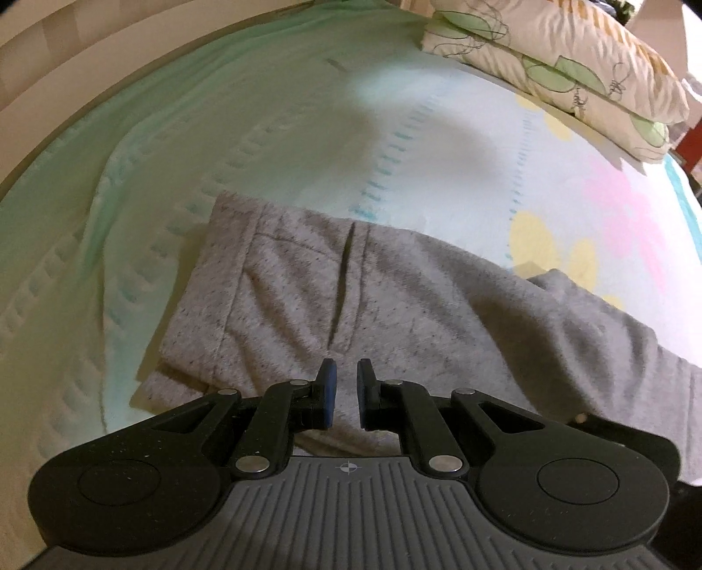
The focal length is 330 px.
**Question:** Report the point-to-point distance between the point at (323, 236) and the point at (131, 404). Give it in inches.
**Answer:** 7 inches.

**Question:** In the actual world, the point at (154, 225) is how far from the point at (248, 30)? Give it in inches.
**Answer:** 20 inches.

**Question:** Give the 3D distance separating the point at (127, 399) and the point at (118, 233). Give it in inches.
**Answer:** 6 inches.

